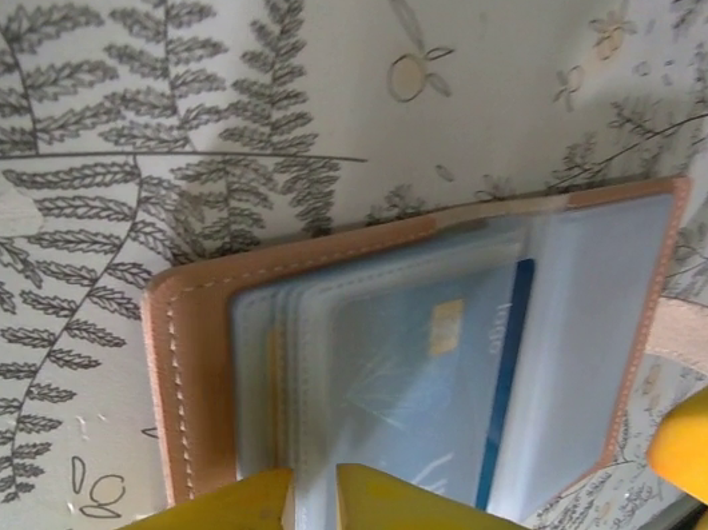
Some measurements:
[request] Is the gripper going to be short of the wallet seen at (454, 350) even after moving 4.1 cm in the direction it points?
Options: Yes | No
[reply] No
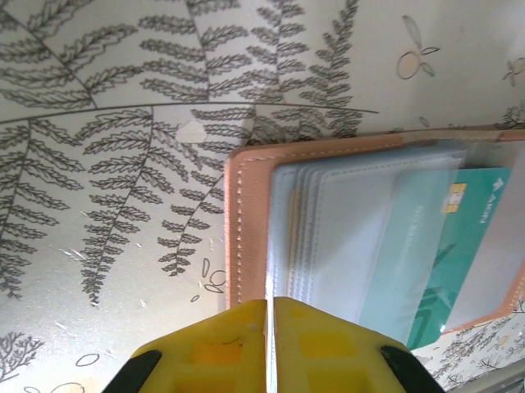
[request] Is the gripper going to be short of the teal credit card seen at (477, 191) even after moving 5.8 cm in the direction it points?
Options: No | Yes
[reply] No
